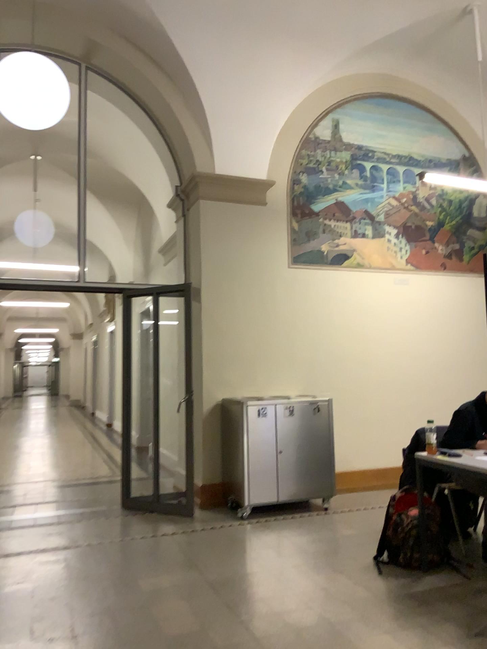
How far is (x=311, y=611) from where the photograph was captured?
276cm

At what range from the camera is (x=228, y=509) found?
4.74m

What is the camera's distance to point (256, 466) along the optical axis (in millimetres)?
4668

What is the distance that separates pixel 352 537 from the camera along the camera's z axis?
12.7 feet

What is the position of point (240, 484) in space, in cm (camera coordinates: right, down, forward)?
(-1, 144, 464)

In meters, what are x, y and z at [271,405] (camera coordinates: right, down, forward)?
(0.26, 0.78, 4.76)

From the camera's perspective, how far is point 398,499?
11.9 feet

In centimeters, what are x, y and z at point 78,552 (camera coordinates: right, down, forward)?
(-113, 162, 371)

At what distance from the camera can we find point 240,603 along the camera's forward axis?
286 centimetres

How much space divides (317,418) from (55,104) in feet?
11.0

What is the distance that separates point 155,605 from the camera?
9.39ft

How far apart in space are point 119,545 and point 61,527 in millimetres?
712

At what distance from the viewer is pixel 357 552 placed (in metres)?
3.57

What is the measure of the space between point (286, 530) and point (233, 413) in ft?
3.95

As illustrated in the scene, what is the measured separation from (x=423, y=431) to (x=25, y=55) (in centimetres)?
369

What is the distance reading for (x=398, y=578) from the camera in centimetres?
315
